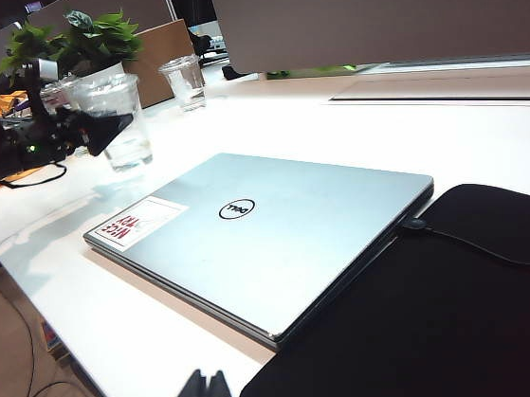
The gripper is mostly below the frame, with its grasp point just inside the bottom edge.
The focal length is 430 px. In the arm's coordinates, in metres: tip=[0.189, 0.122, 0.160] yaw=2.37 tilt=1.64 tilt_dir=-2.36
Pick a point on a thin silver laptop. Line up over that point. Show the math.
Thin silver laptop: pixel (256, 240)
Spot straight below the gripper: below the image
Offset right in the image ≈ -0.020 m
Offset up in the image ≈ 0.272 m
Image right, in the arm's axes = (cos(yaw), sin(yaw)) = (cos(2.37), sin(2.37)) = (-0.717, 0.697)
Image up, in the arm's axes = (-sin(yaw), cos(yaw)) = (-0.697, -0.717)
Move = offset right · image right + offset up · image up = -0.020 · (-0.717, 0.697) + 0.272 · (-0.697, -0.717) = (-0.175, -0.209) m
Target = tip + move = (0.189, 0.122) + (-0.175, -0.209) = (0.014, -0.087) m
Length of the move = √((-0.175)² + (-0.209)²) = 0.273 m
Lined up to begin with (within 0.02 m)? 0.273 ≥ 0.02, so no
